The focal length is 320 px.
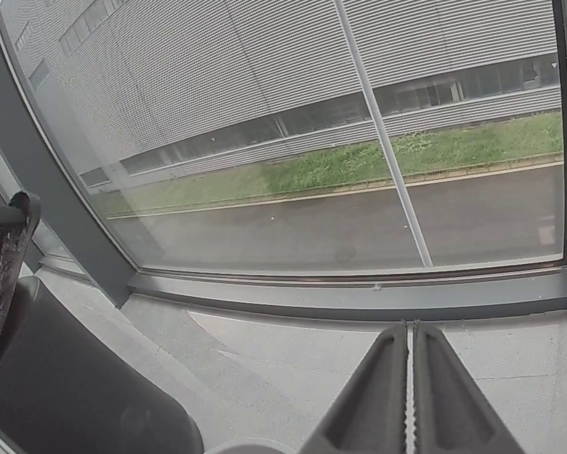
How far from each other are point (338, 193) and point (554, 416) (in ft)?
1.735

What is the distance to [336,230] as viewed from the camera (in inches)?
26.50

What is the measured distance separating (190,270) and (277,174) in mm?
593

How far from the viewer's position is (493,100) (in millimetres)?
354

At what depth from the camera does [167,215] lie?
95.4cm

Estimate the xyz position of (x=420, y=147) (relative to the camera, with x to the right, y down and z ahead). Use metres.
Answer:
(0.211, -0.122, 0.462)

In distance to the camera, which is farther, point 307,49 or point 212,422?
point 212,422

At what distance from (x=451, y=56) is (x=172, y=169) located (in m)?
0.674

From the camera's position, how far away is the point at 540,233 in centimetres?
45.4

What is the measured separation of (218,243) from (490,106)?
0.749 m

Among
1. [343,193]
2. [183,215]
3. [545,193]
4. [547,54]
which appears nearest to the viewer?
[547,54]

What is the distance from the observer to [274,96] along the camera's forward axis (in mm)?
529

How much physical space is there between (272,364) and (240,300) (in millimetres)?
209

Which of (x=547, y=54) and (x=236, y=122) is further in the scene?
(x=236, y=122)

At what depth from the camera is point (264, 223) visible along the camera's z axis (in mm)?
767

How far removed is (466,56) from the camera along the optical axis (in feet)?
1.098

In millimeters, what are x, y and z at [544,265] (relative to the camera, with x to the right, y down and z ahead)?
(468, 96, 470)

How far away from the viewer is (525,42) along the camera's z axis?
280 mm

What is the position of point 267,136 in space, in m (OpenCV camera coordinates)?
(-0.033, -0.162, 0.595)

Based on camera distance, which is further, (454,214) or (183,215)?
(183,215)

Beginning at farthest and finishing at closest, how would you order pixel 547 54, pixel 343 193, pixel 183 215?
pixel 183 215 → pixel 343 193 → pixel 547 54

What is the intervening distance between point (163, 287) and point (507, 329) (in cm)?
101.8

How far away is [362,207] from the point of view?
0.601m
